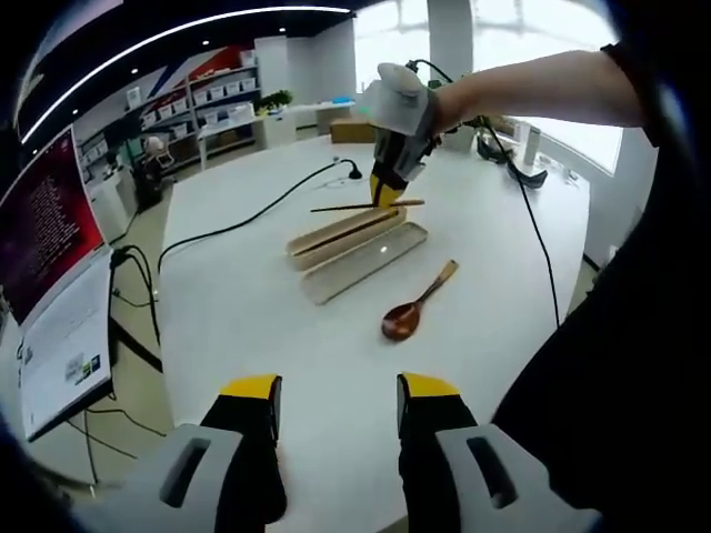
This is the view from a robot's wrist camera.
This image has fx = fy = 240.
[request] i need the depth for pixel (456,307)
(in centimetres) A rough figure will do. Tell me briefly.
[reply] 30 centimetres.
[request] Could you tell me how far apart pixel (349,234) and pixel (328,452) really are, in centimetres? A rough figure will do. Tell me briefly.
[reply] Somewhere around 34 centimetres.
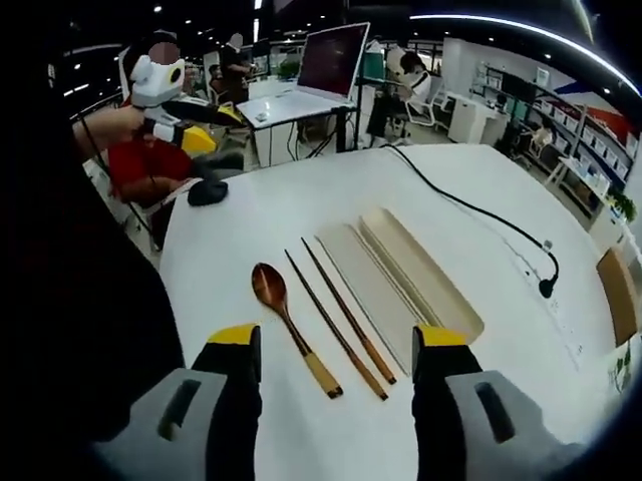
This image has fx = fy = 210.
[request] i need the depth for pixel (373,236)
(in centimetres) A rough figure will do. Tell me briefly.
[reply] 30 centimetres.
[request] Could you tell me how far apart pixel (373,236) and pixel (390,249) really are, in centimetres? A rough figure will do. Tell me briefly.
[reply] Somewhere around 3 centimetres.
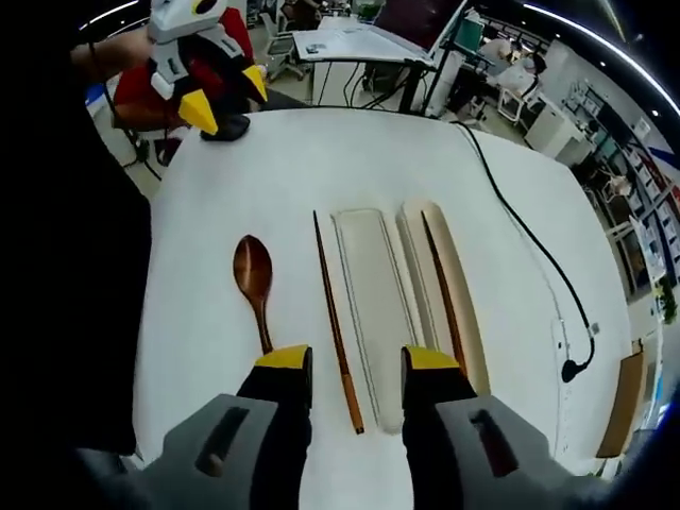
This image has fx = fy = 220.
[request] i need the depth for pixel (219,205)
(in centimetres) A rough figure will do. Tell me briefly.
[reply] 24 centimetres.
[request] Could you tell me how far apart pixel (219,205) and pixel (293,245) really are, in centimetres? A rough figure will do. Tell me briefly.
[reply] Somewhere around 12 centimetres.
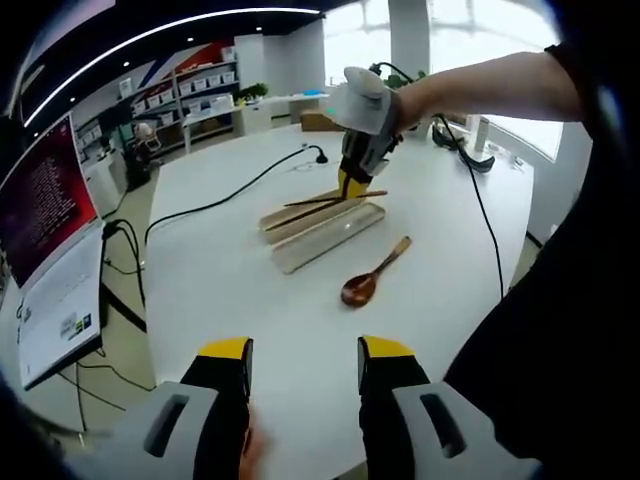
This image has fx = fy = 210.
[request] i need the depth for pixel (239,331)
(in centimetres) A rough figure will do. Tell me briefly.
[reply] 25 centimetres.
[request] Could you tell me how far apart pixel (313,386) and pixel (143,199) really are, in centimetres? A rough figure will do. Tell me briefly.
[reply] Somewhere around 330 centimetres.
